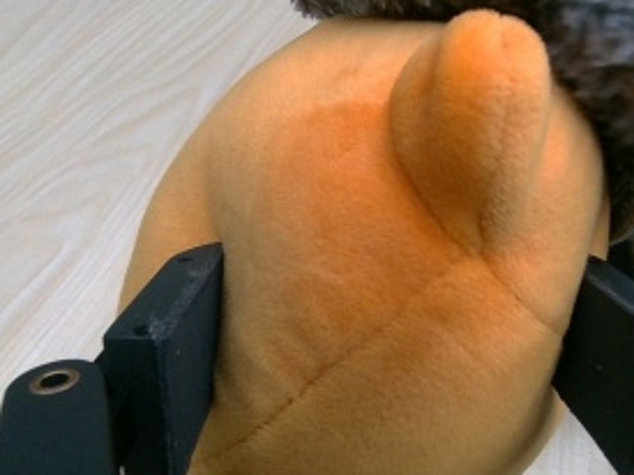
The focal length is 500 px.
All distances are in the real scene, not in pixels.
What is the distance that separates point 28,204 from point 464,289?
209 millimetres

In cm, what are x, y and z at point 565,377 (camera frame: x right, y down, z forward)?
(4.2, 2.4, 8.2)

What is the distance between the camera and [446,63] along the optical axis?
6.5cm

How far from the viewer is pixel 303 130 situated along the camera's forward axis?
0.08 m

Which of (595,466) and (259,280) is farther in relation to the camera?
(595,466)

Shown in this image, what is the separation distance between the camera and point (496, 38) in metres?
0.06

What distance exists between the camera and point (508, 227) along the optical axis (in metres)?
0.07

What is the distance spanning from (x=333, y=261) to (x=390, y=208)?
11mm

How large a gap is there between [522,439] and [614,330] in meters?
0.02

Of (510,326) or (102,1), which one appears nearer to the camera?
(510,326)

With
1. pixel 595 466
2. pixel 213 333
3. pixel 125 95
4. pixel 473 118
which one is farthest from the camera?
pixel 125 95

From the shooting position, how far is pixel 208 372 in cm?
8.2

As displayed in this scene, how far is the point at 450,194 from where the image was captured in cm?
6.7

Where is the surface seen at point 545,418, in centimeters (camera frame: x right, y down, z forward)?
(4.0, 3.1, 8.4)

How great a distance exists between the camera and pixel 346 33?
0.286ft

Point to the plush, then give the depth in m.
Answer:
(367, 289), 0.071 m

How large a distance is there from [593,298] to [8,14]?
375 mm

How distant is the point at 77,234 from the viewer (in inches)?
8.27

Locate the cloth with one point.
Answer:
(630,47)
